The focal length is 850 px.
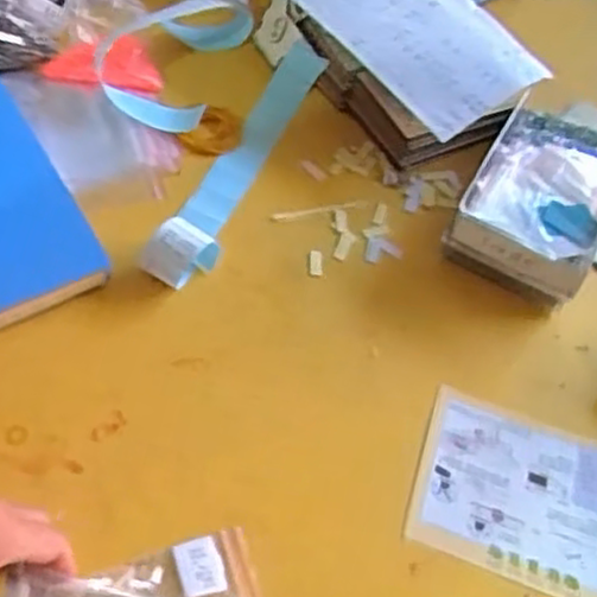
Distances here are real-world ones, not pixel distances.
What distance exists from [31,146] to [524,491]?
509mm

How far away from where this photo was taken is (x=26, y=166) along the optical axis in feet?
2.407

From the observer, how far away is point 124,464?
2.125 ft

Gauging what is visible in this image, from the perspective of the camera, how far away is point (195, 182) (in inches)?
32.18

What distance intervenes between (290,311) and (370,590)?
23.9 cm

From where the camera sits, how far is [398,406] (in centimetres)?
71.4

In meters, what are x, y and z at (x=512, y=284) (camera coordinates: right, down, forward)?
(0.193, -0.014, 0.796)

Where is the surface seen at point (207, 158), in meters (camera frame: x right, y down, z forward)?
(-0.092, -0.140, 0.836)

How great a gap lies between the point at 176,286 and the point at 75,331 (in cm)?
9.4

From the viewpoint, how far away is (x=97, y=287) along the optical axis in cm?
72.6

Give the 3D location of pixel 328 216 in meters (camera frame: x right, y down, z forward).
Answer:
(0.028, -0.079, 0.816)

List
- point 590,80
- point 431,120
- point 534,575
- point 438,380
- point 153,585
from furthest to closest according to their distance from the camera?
point 590,80, point 431,120, point 438,380, point 534,575, point 153,585

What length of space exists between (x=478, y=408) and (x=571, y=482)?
0.287 ft

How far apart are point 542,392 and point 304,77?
1.337 ft

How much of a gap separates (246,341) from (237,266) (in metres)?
0.081

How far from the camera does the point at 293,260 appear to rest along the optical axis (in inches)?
31.02

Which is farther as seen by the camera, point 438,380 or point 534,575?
point 438,380

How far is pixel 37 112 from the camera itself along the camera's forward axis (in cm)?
84.1

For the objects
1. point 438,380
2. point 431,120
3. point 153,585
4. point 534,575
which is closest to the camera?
point 153,585

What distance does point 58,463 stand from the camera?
639 mm

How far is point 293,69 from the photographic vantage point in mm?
906

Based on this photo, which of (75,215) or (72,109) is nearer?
(75,215)
